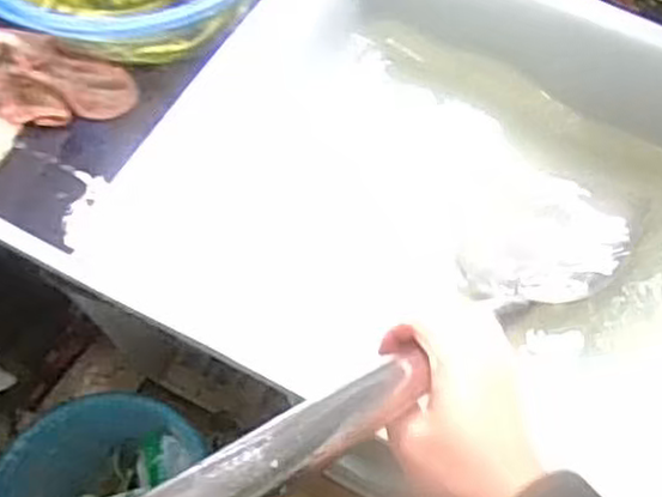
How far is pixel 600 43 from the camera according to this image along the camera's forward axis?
25.31 inches

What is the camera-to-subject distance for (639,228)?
64.2cm

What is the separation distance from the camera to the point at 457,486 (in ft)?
1.388

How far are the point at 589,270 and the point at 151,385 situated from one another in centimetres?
88.1

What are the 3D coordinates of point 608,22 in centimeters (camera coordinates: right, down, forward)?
(21.6, -17.6, 63.5)

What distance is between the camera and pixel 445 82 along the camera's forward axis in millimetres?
729

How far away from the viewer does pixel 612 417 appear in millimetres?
562

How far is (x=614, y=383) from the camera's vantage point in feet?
1.904

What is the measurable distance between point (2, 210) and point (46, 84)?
0.115 metres

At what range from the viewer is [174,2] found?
0.759 m

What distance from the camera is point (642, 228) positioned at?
0.641 m

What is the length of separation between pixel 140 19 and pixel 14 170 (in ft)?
0.558

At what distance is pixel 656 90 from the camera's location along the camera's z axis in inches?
25.07

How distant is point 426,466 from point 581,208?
0.310 m

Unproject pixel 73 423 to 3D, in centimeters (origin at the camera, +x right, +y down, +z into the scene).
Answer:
(-32.3, 22.8, 116.5)

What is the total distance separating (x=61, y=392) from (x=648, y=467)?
0.995 m

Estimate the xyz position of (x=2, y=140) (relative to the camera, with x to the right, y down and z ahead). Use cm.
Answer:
(-26.6, -8.8, 77.7)

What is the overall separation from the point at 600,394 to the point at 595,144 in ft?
0.723
